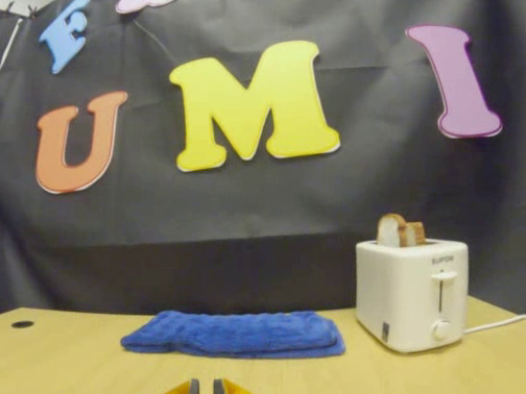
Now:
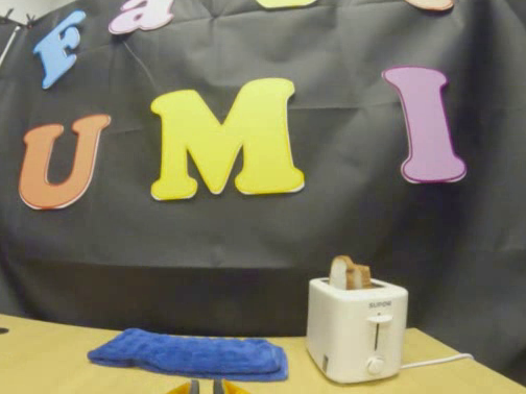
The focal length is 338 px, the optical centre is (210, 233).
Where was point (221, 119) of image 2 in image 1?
[245, 83]
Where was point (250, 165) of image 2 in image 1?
[281, 127]
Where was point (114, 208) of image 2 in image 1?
[138, 185]
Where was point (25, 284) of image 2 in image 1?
[49, 272]
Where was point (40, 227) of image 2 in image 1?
[60, 212]
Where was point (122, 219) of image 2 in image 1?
[148, 195]
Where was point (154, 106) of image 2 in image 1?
[173, 77]
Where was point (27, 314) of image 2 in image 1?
[53, 304]
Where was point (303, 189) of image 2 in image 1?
[339, 149]
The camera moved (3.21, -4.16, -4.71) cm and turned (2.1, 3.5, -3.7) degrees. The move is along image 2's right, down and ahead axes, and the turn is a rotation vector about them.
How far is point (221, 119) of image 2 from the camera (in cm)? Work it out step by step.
Same point in image 1: (245, 83)
Lens distortion: too large to triangulate
Depth ≈ 74.8 cm
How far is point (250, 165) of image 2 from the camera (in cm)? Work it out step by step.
Same point in image 1: (281, 127)
Lens distortion: too large to triangulate
Depth ≈ 71.8 cm
